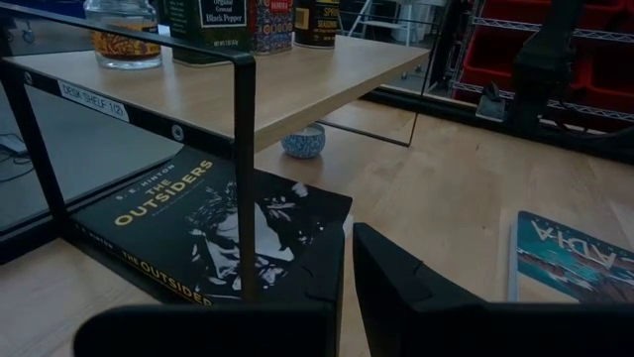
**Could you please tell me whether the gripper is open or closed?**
The gripper looks nearly closed, with only a narrow gap between its black fingers.

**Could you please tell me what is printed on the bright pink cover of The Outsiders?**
The cover of The Outsiders is actually black rather than bright pink, and it shows the title in yellowish lettering with a black-and-white picture.

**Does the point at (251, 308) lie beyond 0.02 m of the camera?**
yes

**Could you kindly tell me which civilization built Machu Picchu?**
Machu Picchu was built by the Inca civilization in the fifteenth century.

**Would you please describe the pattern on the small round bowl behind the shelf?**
The small bowl has a fine blue and white pattern.

